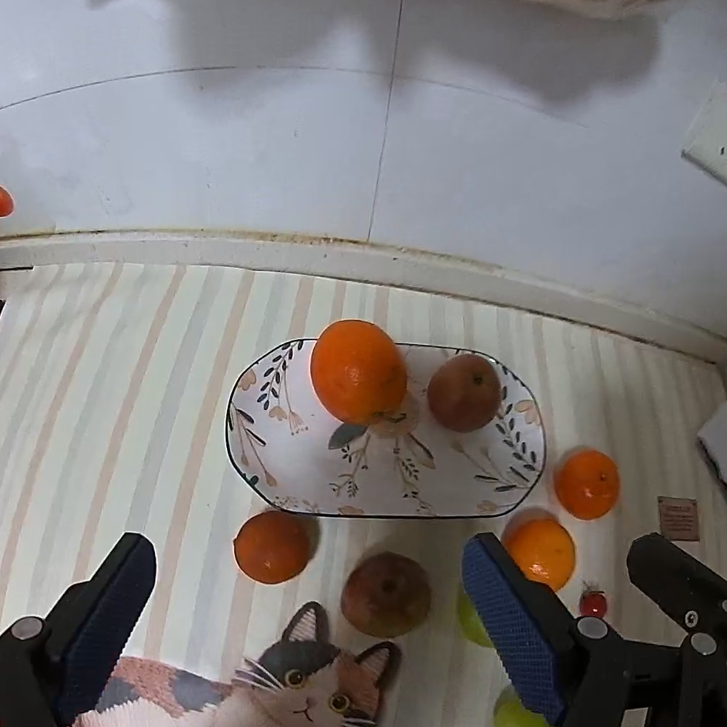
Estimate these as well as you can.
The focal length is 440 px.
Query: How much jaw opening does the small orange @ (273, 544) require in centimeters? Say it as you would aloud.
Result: Five centimetres.
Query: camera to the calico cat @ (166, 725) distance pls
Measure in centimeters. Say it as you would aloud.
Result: Twenty-seven centimetres.
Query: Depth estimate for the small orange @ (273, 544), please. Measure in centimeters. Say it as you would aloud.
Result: Twenty-nine centimetres.
